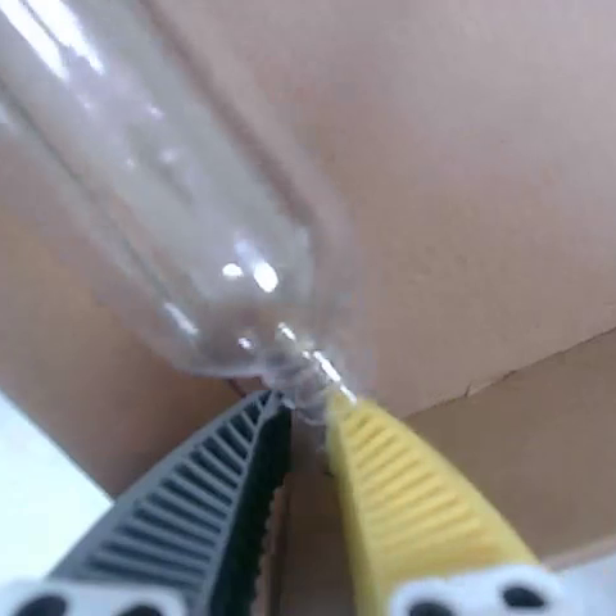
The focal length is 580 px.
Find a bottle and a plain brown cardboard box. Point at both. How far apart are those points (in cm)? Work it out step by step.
Bottle: pixel (217, 225), depth ~ 14.5 cm
Plain brown cardboard box: pixel (537, 159), depth ~ 13.0 cm
Difference across the image ~ 7.5 cm
Depth difference = 14.5 - 13.0 = 1.5 cm
Straight-line distance = sqrt(difference across the image**2 + depth difference**2) = sqrt(7.5**2 + 1.5**2) = 7.6 cm
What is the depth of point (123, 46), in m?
0.130
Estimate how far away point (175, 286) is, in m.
0.147
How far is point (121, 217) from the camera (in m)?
0.142
